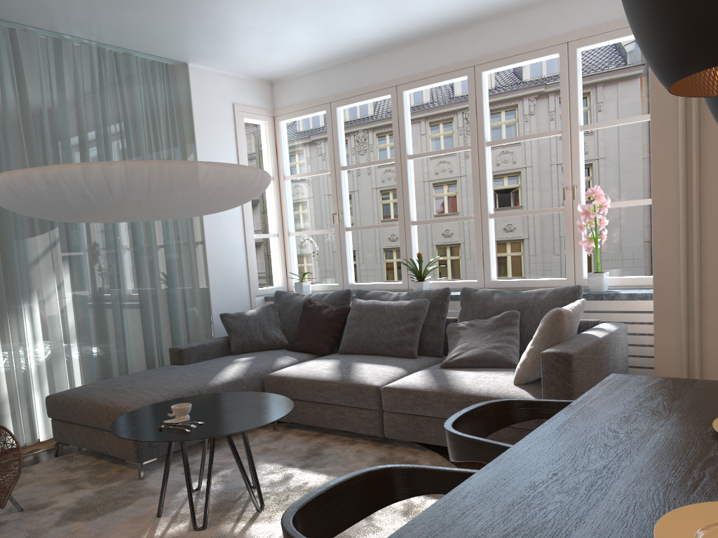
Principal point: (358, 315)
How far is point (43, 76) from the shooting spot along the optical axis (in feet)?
13.5

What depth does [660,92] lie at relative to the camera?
3027 millimetres

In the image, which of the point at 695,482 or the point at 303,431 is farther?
the point at 303,431

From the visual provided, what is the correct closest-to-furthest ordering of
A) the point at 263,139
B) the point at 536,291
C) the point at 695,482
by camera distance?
the point at 695,482, the point at 536,291, the point at 263,139

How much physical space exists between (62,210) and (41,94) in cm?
165

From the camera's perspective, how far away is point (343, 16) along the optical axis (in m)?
4.27

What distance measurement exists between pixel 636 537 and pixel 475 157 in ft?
12.9

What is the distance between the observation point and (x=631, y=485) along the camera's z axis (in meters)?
1.29

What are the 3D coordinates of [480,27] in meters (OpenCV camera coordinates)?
(0.89, -2.10, 4.51)

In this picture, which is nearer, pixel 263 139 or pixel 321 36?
pixel 321 36

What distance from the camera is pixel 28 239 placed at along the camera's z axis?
4057 millimetres

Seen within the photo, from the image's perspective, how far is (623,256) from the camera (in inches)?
2128

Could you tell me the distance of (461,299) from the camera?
4231 millimetres

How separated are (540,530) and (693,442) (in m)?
0.63

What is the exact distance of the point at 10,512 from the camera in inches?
122

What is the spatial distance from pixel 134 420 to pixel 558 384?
1998 mm

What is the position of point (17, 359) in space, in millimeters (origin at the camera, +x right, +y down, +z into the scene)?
(-2206, 281, 4011)

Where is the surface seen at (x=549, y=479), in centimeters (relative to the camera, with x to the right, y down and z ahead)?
(41, 36, 134)

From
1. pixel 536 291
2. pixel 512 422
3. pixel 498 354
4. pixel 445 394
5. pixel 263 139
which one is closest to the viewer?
pixel 512 422

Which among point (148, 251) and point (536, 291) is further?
point (148, 251)

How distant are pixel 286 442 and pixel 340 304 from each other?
1.32 metres

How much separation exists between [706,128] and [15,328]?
162 inches

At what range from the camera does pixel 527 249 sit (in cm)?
5922
